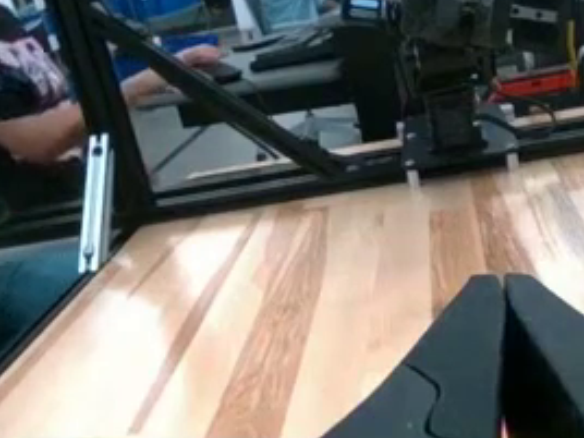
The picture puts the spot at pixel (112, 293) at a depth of 68.0 cm.
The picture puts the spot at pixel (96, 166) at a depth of 78.6 cm.
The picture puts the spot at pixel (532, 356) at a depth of 7.8 cm.
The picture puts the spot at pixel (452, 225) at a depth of 62.6 cm.
